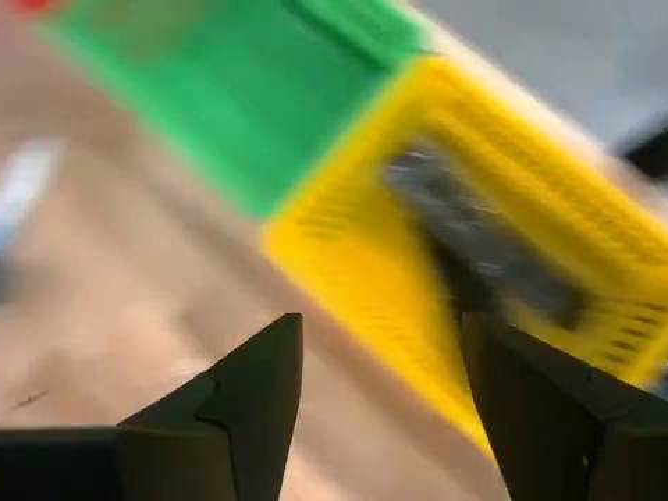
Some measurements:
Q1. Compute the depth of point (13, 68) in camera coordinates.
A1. The estimated depth of point (13, 68) from the camera is 291 mm.

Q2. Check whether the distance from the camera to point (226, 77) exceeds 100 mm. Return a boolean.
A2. True

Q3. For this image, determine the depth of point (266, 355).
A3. Point (266, 355) lies at roughly 80 mm from the camera.

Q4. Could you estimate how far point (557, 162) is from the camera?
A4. Point (557, 162) appears at a camera distance of 186 mm.

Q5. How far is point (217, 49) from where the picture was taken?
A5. In this image, the depth of point (217, 49) is roughly 272 mm.

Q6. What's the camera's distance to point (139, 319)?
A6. From where the picture was taken, point (139, 319) is about 258 mm away.

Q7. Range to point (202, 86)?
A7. Relative to the camera, point (202, 86) sits at a depth of 270 mm.

